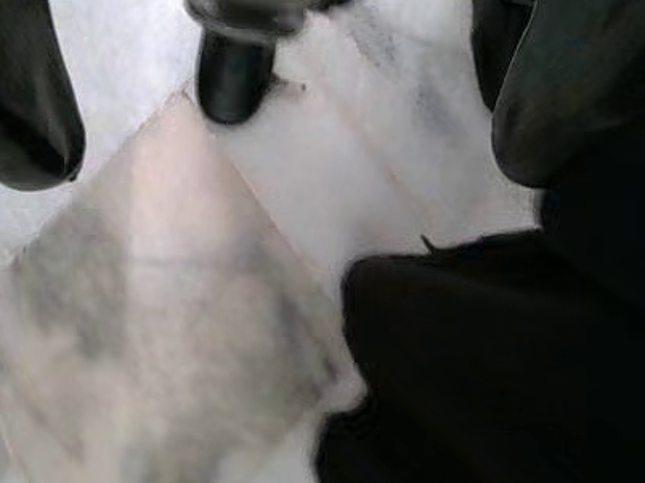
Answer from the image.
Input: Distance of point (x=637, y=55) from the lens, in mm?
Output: 69 mm
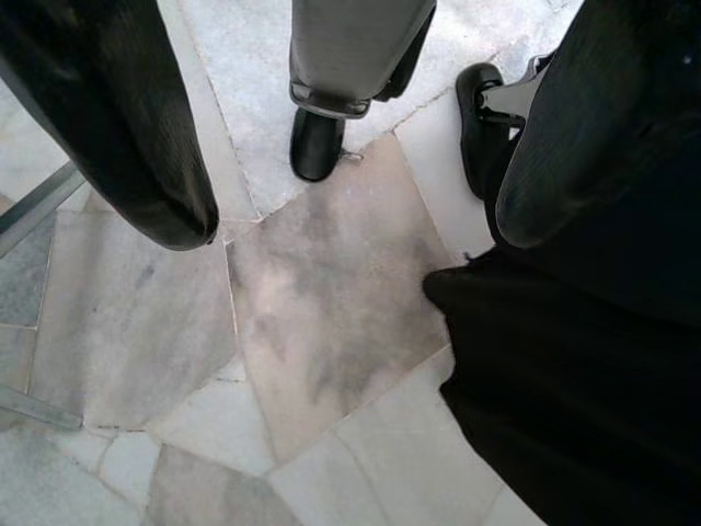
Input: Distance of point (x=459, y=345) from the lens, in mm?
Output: 575 mm
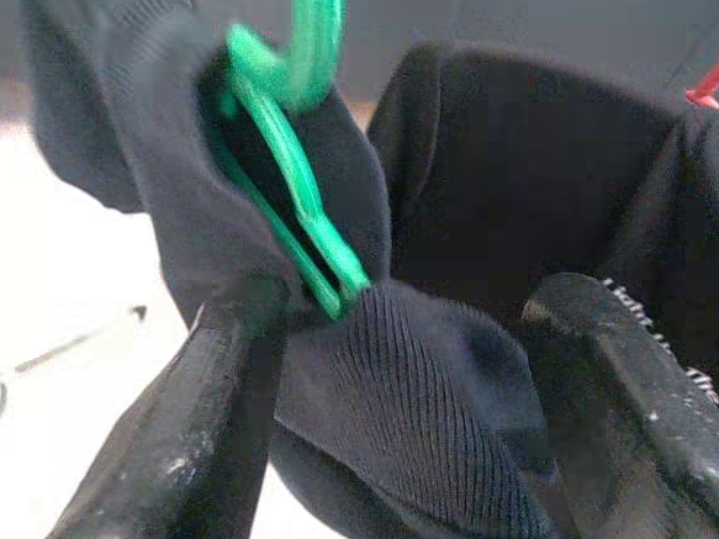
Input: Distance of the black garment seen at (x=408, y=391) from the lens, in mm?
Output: 90 mm
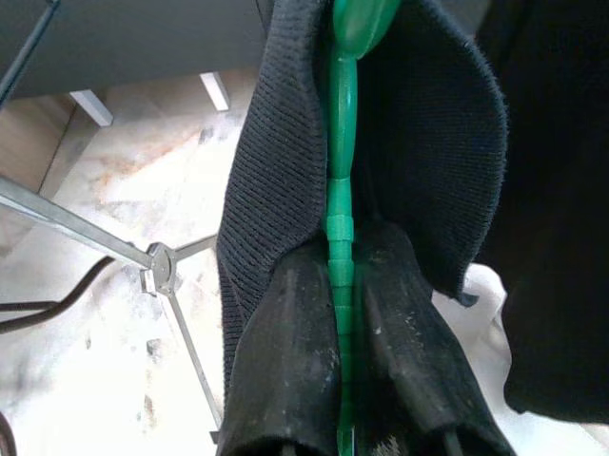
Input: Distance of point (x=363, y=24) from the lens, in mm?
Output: 65 mm
